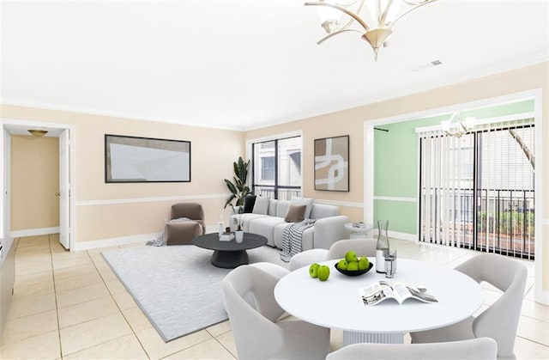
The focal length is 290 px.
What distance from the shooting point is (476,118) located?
497 centimetres

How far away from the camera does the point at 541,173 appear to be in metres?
3.05

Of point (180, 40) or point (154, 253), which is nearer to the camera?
point (180, 40)

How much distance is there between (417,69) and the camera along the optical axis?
3.44 metres

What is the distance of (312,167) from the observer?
5785 millimetres

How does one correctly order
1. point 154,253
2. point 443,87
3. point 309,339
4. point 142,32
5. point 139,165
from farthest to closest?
1. point 139,165
2. point 154,253
3. point 443,87
4. point 142,32
5. point 309,339

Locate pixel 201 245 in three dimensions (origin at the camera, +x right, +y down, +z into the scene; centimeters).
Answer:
(-103, 92, 411)

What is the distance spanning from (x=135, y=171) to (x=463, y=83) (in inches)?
225

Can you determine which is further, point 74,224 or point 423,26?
point 74,224

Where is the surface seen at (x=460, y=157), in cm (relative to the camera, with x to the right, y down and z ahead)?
(331, -40, 520)

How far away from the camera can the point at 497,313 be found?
59.7 inches

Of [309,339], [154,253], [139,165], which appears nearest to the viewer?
[309,339]

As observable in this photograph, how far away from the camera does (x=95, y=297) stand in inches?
125

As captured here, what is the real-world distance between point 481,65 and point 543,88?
64 cm

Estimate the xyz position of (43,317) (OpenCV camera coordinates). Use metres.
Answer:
(-2.17, 1.29, 2.74)

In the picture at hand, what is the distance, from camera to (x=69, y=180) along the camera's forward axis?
5242 millimetres

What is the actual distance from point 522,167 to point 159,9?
5352 mm

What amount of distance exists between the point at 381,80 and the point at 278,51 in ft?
5.39

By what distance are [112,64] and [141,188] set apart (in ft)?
10.5

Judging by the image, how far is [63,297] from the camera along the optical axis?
319 cm

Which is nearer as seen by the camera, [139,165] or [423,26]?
[423,26]

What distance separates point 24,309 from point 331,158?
464cm

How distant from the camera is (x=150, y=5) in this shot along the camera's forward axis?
2170 millimetres
